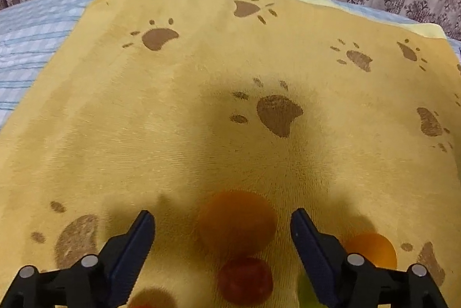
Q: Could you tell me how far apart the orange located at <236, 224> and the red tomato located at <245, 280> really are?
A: My estimate is 1.1 in.
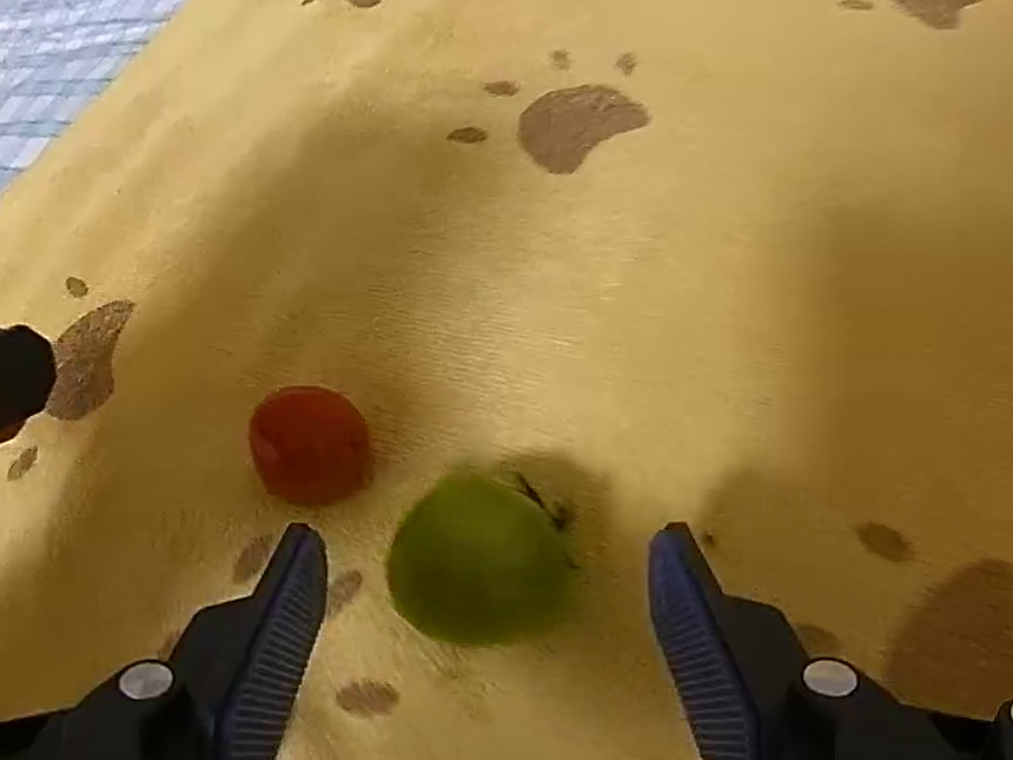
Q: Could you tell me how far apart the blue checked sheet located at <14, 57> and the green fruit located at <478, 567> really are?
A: My estimate is 19.5 in.
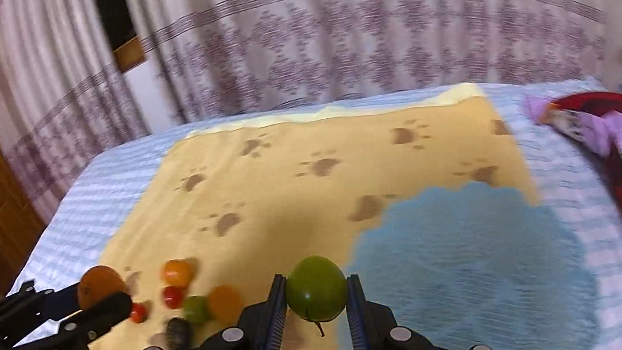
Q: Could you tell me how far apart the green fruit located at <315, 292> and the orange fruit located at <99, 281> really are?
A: My estimate is 5.4 in.
